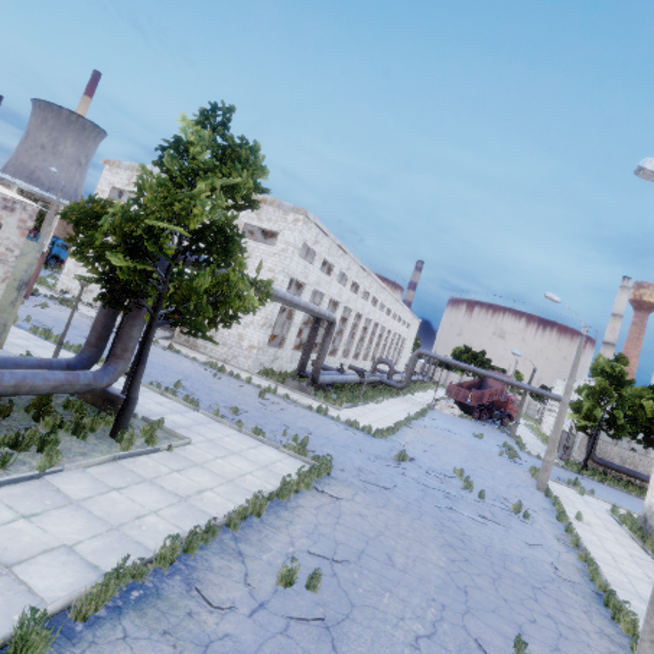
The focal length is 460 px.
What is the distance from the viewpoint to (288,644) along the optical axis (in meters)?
7.26

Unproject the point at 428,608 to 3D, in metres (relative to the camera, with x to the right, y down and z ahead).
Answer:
(1.96, 5.39, 9.62)

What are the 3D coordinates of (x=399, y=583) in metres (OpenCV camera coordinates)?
(1.49, 5.22, 10.17)

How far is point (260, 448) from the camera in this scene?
15.8 meters

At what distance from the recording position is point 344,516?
1268 centimetres

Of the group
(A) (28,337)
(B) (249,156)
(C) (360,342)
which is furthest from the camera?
(C) (360,342)

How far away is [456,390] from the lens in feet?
170

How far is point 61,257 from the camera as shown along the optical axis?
58942 mm

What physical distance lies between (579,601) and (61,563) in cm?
1219

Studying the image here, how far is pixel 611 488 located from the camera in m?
35.5

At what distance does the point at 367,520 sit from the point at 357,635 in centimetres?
495

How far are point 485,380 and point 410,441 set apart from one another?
3313 centimetres

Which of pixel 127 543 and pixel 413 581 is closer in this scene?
pixel 127 543

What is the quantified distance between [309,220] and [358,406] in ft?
43.5

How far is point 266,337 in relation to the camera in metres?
31.3

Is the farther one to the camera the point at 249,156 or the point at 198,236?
the point at 249,156

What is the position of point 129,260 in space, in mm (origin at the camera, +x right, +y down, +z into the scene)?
(-4736, -1637, 10970)

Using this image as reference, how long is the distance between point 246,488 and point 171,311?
517 cm

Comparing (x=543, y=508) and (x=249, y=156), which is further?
(x=543, y=508)

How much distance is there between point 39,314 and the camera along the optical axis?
25.5 metres

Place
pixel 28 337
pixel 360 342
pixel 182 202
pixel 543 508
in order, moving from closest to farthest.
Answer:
pixel 182 202, pixel 28 337, pixel 543 508, pixel 360 342

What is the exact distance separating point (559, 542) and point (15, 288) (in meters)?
20.9

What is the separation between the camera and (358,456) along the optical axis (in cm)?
1914
